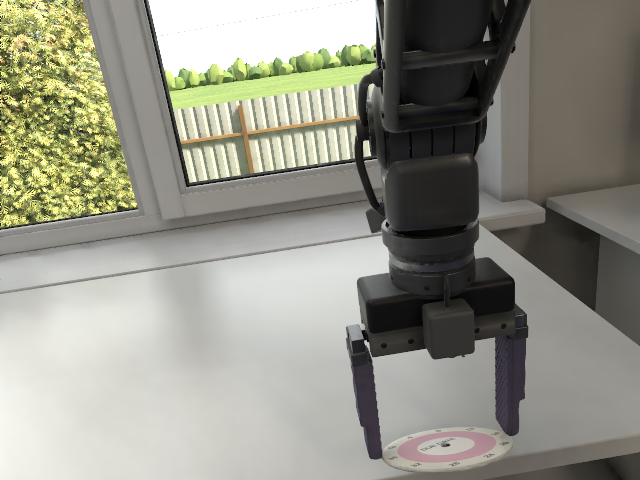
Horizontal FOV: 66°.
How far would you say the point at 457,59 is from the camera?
0.771ft

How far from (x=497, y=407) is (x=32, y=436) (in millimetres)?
527

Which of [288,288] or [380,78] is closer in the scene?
[380,78]

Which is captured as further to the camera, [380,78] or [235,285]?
[235,285]

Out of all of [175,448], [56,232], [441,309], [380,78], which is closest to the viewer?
[380,78]

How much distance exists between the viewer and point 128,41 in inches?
44.57

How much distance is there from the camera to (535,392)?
543 mm

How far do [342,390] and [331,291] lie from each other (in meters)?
0.272

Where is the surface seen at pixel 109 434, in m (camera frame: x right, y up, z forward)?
(-0.243, -0.225, 0.571)

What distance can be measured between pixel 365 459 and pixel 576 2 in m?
1.037

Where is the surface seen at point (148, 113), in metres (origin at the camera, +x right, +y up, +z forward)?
(-0.412, 0.304, 1.187)

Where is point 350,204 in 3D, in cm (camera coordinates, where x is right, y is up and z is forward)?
(8.2, 9.5, 132.2)

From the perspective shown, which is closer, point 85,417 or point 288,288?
point 85,417

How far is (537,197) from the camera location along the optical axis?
118.2 cm

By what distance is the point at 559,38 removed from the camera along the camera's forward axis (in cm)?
106.5

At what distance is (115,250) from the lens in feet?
3.981

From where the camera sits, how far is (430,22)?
0.216 metres

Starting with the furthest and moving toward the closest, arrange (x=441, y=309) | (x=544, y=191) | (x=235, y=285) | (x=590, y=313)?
(x=544, y=191) > (x=235, y=285) > (x=590, y=313) > (x=441, y=309)

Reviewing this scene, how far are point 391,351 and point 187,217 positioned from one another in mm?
1026

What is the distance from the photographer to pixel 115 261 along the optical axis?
1.136 meters

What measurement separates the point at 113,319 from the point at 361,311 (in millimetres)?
606

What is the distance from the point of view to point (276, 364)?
0.660 meters

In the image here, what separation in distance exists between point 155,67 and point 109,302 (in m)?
0.573
